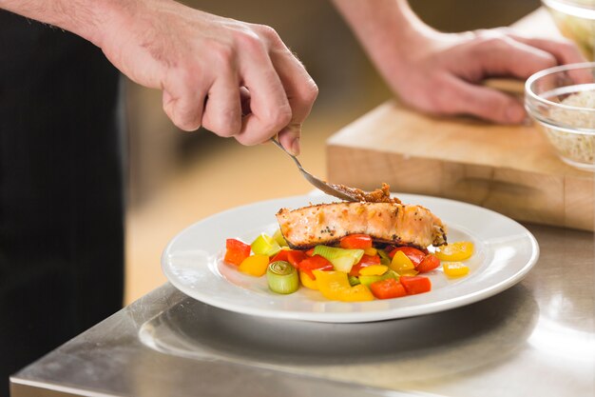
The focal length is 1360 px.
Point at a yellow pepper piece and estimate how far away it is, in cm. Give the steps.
Location: (340, 287)
Opposite edges: (312, 271), (372, 299)
Apparent span = √((372 - 312)² + (299 - 271)²) = 66 px
True span ≈ 4.7 cm
Depth = focal length · true span / apparent span = 1360 · 4.7 / 66 = 96.8 cm
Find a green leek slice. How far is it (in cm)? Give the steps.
Location: (339, 256)
Opposite edges: (314, 250), (358, 261)
Apparent span = √((358 - 314)² + (261 - 250)²) = 45 px
True span ≈ 3.4 cm
Depth = focal length · true span / apparent span = 1360 · 3.4 / 45 = 102.8 cm
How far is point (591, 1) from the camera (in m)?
1.32
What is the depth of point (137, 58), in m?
0.99
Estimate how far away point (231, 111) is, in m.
0.97
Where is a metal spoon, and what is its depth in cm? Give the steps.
Location: (317, 181)
Opposite edges: (271, 141), (358, 200)
Apparent span = √((358 - 271)² + (200 - 141)²) = 105 px
True span ≈ 8.4 cm
Depth = focal length · true span / apparent span = 1360 · 8.4 / 105 = 108.8 cm
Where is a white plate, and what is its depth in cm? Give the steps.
Location: (310, 306)
Opposite edges: (164, 268), (535, 260)
Apparent span = √((535 - 164)² + (268 - 260)²) = 371 px
True span ≈ 27.5 cm
Depth = focal length · true span / apparent span = 1360 · 27.5 / 371 = 100.8 cm
